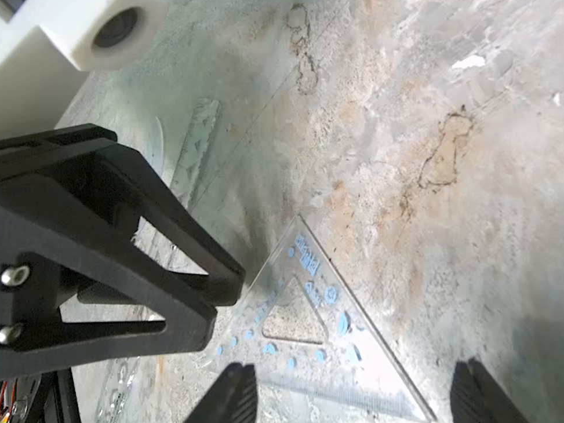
Which of point (434, 239) or point (225, 143) is the shorter distance from the camera?
A. point (434, 239)
B. point (225, 143)
A.
How far into the scene is point (145, 279), counting from the camera?
A. 4.3 cm
B. 2.3 cm
C. 14.2 cm
D. 7.8 cm
C.
Assess if point (277, 269) is at a larger distance from the camera than point (184, 397).
A. Yes
B. No
B.
How far does the camera sit from point (224, 115)?
A. 22.4 cm
B. 6.8 cm
C. 12.3 cm
D. 3.7 cm
A.
Taking depth into account, what's the distance between point (225, 143) and point (145, 279)?
A. 6.6 cm
B. 9.4 cm
B.
